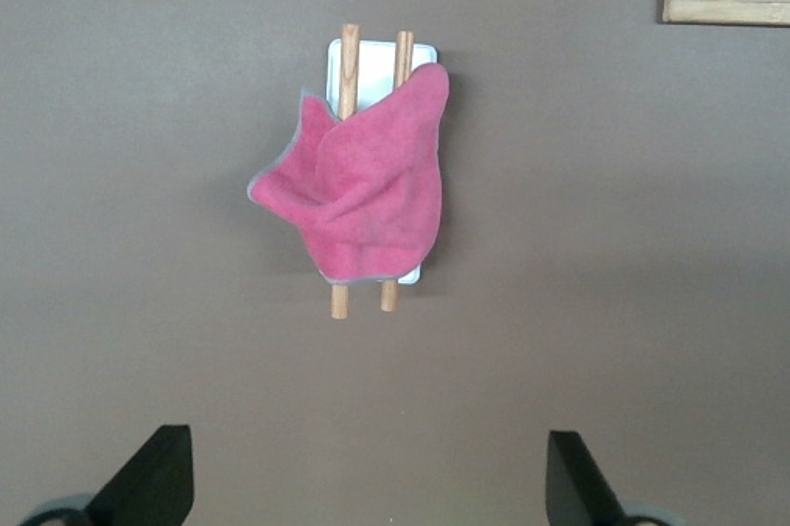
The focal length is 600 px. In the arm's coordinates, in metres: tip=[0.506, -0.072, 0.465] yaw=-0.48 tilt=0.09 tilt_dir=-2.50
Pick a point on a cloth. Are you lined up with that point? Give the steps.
Cloth: pixel (358, 182)
Spot straight below the gripper: (414, 233)
Gap right in the image ≈ -0.046 m
Gap up in the image ≈ 0.049 m
Image right, in the arm's axes = (cos(yaw), sin(yaw)) = (cos(-0.48), sin(-0.48)) = (0.887, -0.462)
Image up, in the arm's axes = (-sin(yaw), cos(yaw)) = (0.462, 0.887)
Move = gap right × image right + gap up × image up = -0.046 × (0.887, -0.462) + 0.049 × (0.462, 0.887) = (-0.018, 0.065) m
Goal = tip + move = (0.506, -0.072) + (-0.018, 0.065) = (0.488, -0.007) m
Distance to move = √((-0.018)² + 0.065²) = 0.067 m
Lined up (within 0.02 m)? 0.067 ≥ 0.02, so no
